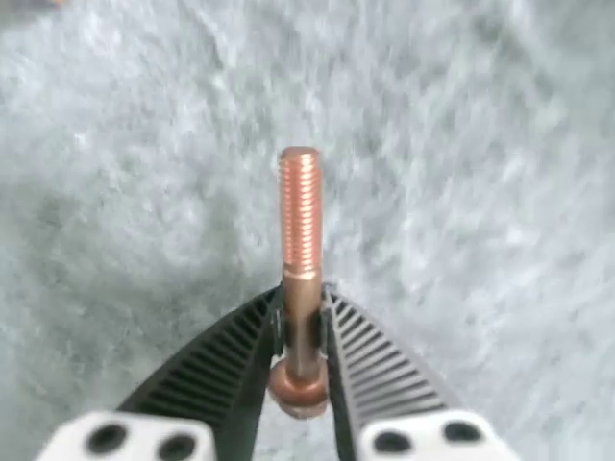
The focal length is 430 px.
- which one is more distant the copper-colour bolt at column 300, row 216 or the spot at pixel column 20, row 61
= spot at pixel column 20, row 61
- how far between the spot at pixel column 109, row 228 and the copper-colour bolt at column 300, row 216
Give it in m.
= 0.103
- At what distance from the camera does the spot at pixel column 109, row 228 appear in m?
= 0.179
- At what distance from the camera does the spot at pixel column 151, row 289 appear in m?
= 0.186
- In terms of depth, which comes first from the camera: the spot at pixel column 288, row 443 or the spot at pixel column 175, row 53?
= spot at pixel column 175, row 53
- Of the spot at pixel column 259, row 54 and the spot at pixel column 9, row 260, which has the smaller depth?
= spot at pixel column 259, row 54
